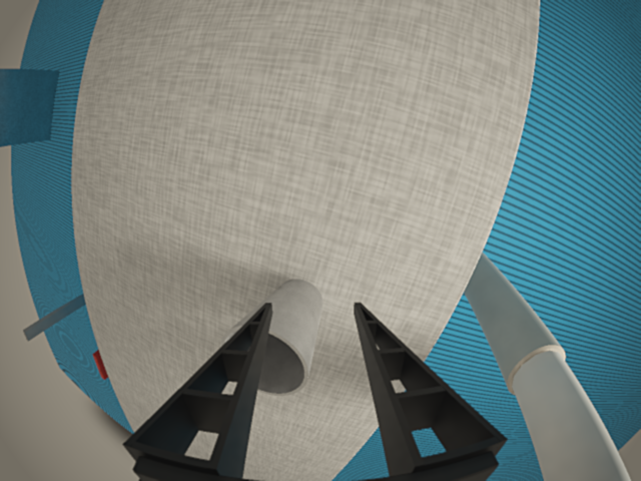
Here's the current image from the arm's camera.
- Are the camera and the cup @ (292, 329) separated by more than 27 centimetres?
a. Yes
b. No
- b. No
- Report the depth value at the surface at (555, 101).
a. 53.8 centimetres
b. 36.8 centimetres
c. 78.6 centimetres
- c. 78.6 centimetres
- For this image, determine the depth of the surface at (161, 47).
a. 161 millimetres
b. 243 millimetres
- b. 243 millimetres
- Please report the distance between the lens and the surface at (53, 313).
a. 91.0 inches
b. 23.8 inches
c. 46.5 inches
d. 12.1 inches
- c. 46.5 inches
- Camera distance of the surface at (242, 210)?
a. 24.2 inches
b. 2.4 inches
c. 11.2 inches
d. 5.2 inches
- c. 11.2 inches
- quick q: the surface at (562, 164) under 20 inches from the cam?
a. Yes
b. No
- b. No
